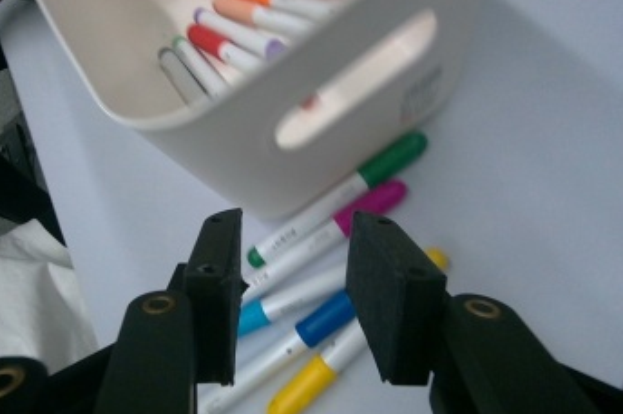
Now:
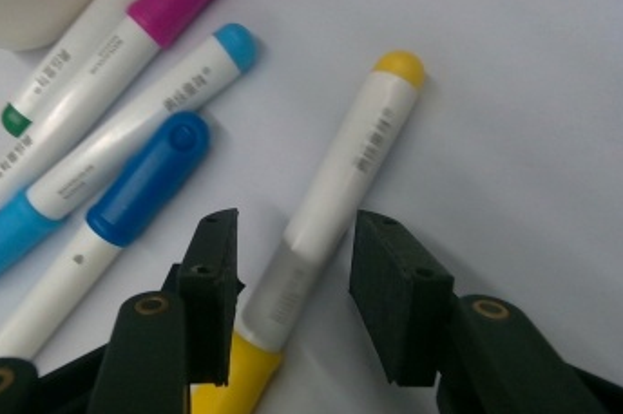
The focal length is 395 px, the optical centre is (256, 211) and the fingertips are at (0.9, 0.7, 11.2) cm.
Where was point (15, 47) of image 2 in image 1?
[261, 217]
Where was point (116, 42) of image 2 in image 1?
[325, 233]
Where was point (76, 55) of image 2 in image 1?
[299, 233]
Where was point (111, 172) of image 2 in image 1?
[310, 302]
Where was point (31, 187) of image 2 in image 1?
[263, 301]
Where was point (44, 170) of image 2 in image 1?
[270, 291]
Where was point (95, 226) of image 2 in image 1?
[299, 332]
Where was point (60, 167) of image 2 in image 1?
[282, 293]
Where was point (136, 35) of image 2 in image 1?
[336, 231]
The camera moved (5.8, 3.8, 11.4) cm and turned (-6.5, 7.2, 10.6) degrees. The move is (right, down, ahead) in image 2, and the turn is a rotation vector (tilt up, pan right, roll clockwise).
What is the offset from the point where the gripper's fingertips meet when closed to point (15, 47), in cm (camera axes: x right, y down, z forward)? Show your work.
Same point in image 1: (261, 217)
Lens distortion: small
With the camera's turn undone = (261, 217) rotated by (6.5, -7.2, -10.6) degrees = (208, 176)
Shift in x = 208 - 15 = 193 px
Pixels from centre = 208 - 256 = -48 px
Depth = (focal length * move right - pixels from centre * move ahead) / shift = (395 * 5.8 - (-48) * 11.4) / 193 = (2291 - (-547.2)) / 193 = 2838.2 / 193 = 14.7 cm
Right of the camera: about -9.1 cm
Down from the camera: about -6.2 cm
Offset = (right, down, depth) - fingertips = (-9.1, -6.2, 14.7) - (0.9, 0.7, 11.2) = (-10.0, -6.9, 3.5) cm
Between the fingers? no
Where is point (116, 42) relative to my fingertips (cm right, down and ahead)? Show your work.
Same point in image 1: (325, 233)
Lens distortion: small
With the camera's turn undone = (325, 233) rotated by (6.5, -7.2, -10.6) degrees = (274, 180)
Shift in x = 274 - 116 = 158 px
Pixels from centre = 274 - 256 = 18 px
Depth = (focal length * move right - pixels from centre * move ahead) / shift = (395 * 5.8 - 18 * 11.4) / 158 = (2291 - 205.2) / 158 = 2085.8 / 158 = 13.2 cm
Right of the camera = (x - centre x) * depth / focal length = (116 - 256) * 13.2 / 395 = -4.7 cm
Down from the camera = (y - centre y) * depth / focal length = (42 - 211) * 13.2 / 395 = -5.6 cm
Offset = (right, down, depth) - fingertips = (-4.7, -5.6, 13.2) - (0.9, 0.7, 11.2) = (-5.6, -6.3, 2.0) cm
Between the fingers? no
